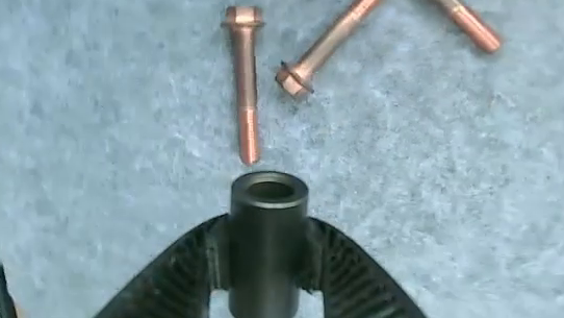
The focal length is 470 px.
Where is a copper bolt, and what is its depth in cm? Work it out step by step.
Location: (241, 20)
Edges: (242, 6), (242, 161)
Span in pixels = 161 - 6 = 155 px
True span ≈ 7.4 cm
Distance = focal length * true span / span in pixels = 470 * 7.4 / 155 = 22.4 cm
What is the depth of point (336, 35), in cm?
21.7
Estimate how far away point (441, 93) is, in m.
0.231
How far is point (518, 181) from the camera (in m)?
0.239
